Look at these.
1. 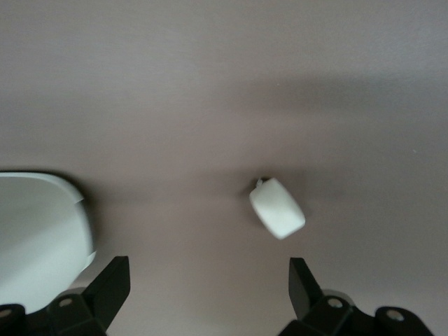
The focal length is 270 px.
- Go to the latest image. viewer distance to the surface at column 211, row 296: 0.356 m.
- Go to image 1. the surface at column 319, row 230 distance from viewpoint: 0.323 m.
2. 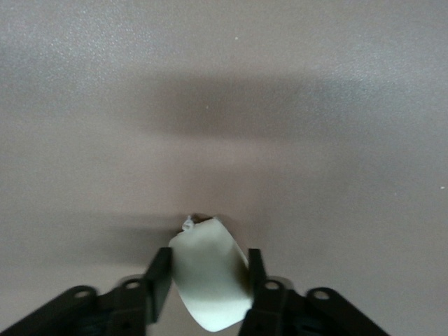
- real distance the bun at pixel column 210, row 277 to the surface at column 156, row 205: 0.051 m.
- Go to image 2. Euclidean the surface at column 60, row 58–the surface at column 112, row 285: 0.133 m.
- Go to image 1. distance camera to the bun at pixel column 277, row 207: 0.278 m.
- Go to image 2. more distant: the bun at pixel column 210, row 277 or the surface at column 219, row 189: The surface at column 219, row 189.
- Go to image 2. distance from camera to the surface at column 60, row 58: 0.129 m.
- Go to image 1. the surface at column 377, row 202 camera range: 0.311 m.
